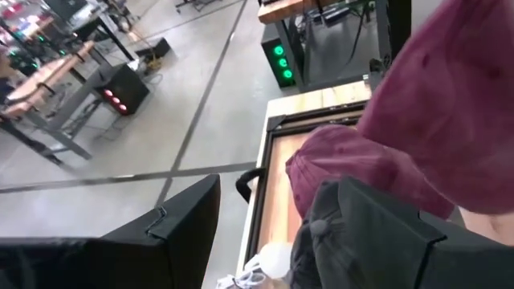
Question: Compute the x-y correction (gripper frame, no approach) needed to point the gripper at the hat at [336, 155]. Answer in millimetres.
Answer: 105 millimetres right; 90 millimetres down.

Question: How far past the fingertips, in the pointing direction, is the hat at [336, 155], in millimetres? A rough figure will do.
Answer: Approximately 268 millimetres.

